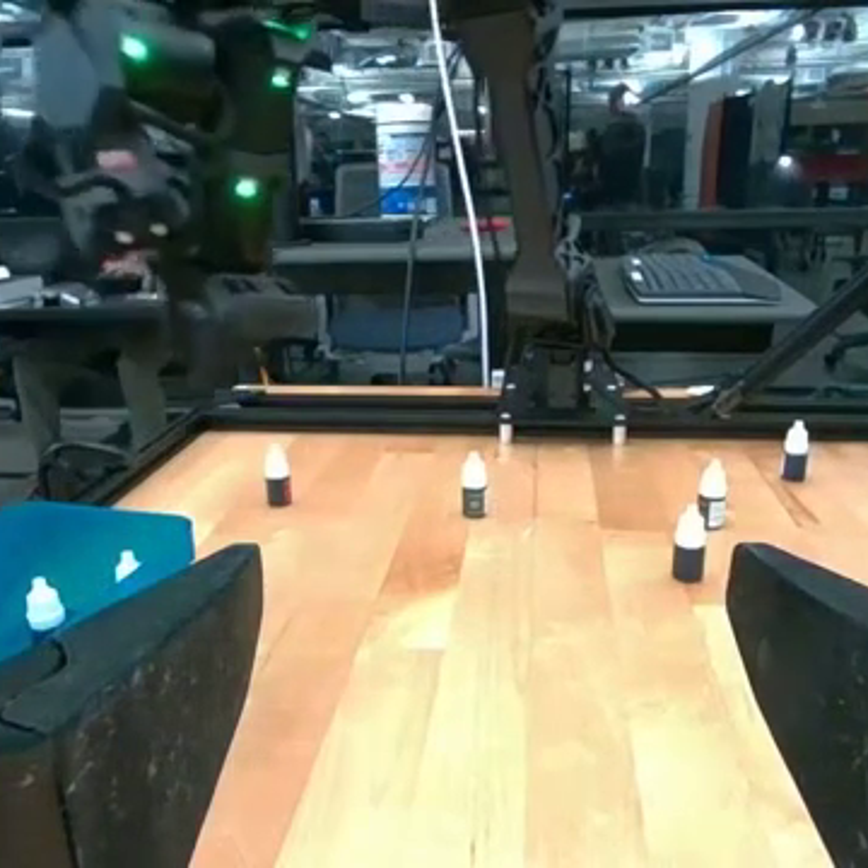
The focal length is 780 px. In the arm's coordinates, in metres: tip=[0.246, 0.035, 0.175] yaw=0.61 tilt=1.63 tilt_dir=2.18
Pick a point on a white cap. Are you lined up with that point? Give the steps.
White cap: pixel (44, 603)
Where the gripper would land, going straight down: below the image
Error right in the image ≈ -0.219 m
Error up in the image ≈ 0.266 m
Image right, in the arm's axes = (cos(yaw), sin(yaw)) = (cos(0.61), sin(0.61)) = (0.820, 0.573)
Image up, in the arm's axes = (-sin(yaw), cos(yaw)) = (-0.573, 0.820)
Move = error right · image right + error up · image up = -0.219 · (0.820, 0.573) + 0.266 · (-0.573, 0.820) = (-0.332, 0.093) m
Target = tip + move = (0.246, 0.035) + (-0.332, 0.093) = (-0.086, 0.128) m
Distance to move = √((-0.332)² + 0.093²) = 0.345 m
Lined up (within 0.02 m)? 0.345 ≥ 0.02, so no
